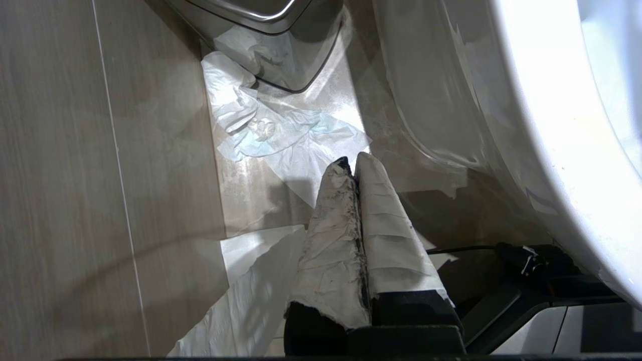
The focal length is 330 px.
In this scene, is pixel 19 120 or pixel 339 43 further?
pixel 339 43

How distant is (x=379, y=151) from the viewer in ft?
2.04

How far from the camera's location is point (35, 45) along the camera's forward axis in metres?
0.26

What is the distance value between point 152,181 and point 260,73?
0.27 m

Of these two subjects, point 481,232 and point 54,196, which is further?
point 481,232

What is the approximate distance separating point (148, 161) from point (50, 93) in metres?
0.14

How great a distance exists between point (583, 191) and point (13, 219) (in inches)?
14.87

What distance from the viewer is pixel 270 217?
617 mm

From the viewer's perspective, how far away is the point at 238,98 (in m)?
0.59

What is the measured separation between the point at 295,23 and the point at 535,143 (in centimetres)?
26.6

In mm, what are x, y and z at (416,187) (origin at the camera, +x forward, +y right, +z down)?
(617, 177, 1)

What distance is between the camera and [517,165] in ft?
0.74

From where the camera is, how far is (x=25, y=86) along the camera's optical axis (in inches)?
9.77

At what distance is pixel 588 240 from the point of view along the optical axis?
200mm

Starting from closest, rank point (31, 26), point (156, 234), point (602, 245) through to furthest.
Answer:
point (602, 245) → point (31, 26) → point (156, 234)

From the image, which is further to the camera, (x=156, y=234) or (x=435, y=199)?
(x=435, y=199)

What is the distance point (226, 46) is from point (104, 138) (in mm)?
237

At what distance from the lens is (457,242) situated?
617 mm

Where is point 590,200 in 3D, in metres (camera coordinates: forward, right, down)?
(0.197, 0.164, 0.008)

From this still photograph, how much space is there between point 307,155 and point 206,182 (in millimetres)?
188

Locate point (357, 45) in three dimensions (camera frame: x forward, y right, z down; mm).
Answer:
(619, 65, -271)

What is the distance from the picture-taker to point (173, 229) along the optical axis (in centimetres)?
44.4

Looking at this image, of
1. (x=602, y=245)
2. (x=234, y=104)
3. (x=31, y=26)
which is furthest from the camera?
(x=234, y=104)
